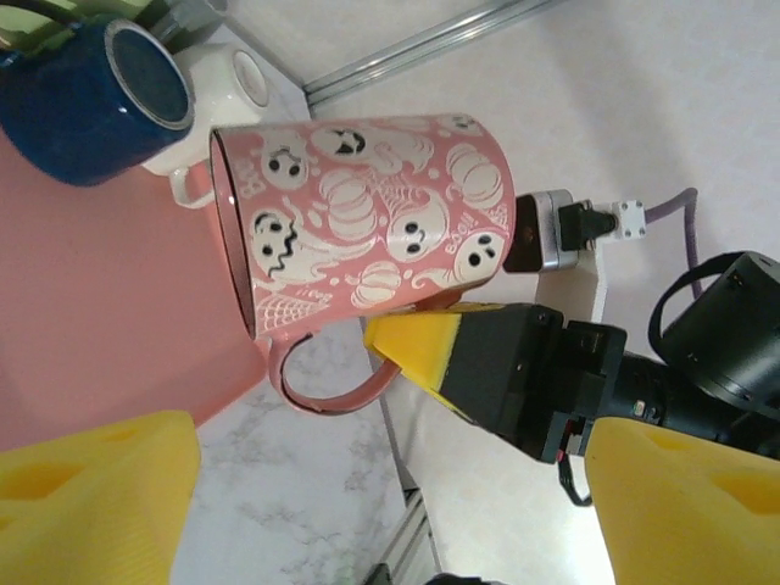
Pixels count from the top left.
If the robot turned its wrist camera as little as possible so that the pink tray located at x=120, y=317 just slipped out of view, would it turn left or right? right
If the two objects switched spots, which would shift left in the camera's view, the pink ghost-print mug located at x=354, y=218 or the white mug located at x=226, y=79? the pink ghost-print mug
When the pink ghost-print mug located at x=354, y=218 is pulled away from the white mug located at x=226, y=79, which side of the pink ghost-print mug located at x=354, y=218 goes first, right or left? right
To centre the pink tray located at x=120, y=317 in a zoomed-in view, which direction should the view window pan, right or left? left
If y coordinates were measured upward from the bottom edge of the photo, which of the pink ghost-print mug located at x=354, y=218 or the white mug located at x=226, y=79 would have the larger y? the white mug
